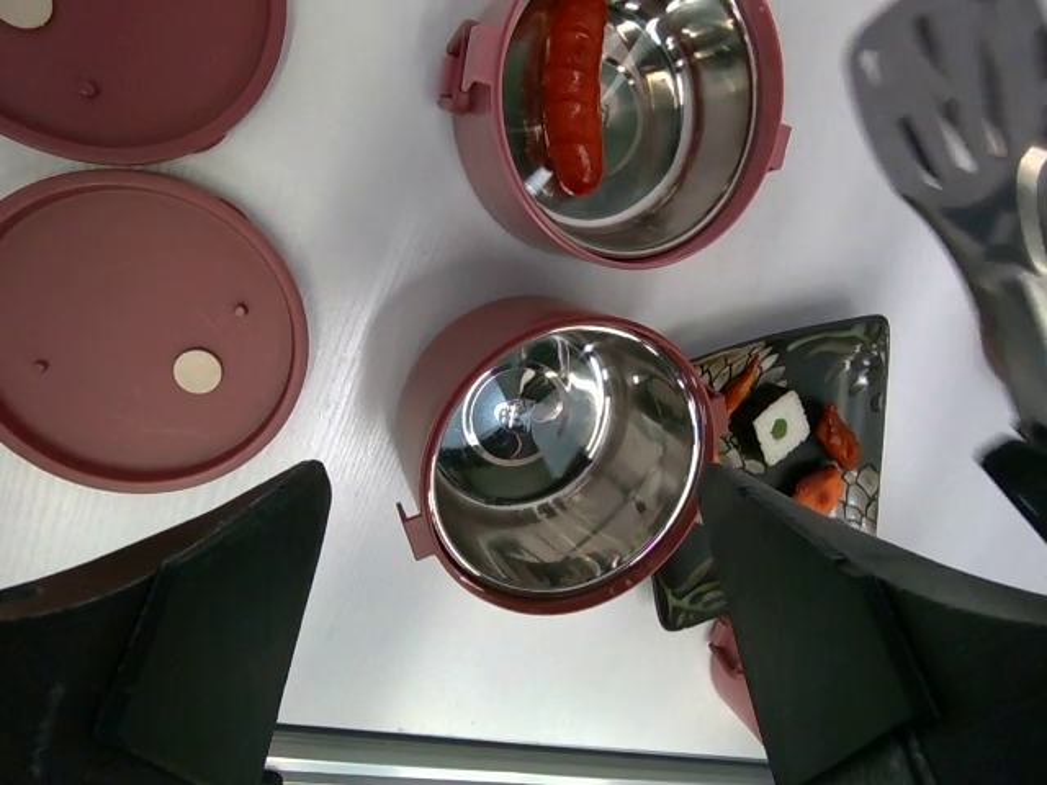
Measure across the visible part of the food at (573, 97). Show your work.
Physical size ≈ 2.7 cm
Endpoints: (543, 97), (598, 98)
Size in the image = sqrt((598 - 543)^2 + (98 - 97)^2) = 55 px
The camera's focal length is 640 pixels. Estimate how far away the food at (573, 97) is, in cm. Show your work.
Depth = focal length * physical size / size in the image = 640 * 2.7 / 55 = 31.4 cm
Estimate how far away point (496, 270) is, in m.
0.344
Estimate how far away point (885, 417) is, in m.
0.481
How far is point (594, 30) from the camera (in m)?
0.302
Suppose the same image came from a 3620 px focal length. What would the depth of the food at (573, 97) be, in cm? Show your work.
Depth = focal length * physical size / size in the image = 3620 * 2.7 / 55 = 177.7 cm
